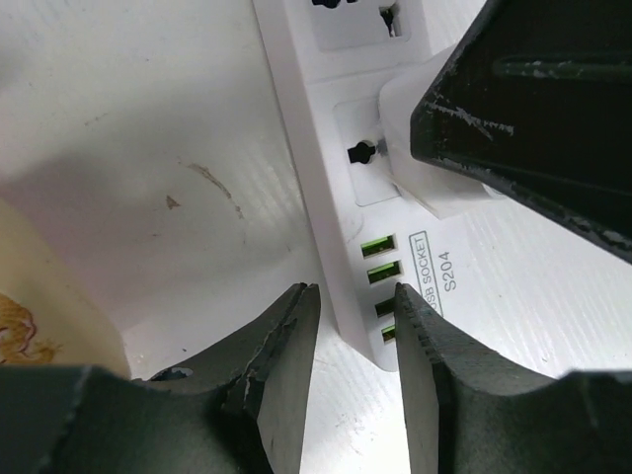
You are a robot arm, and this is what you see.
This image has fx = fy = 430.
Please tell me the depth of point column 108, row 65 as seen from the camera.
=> 15.3 cm
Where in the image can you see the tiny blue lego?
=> This photo doesn't show any tiny blue lego.
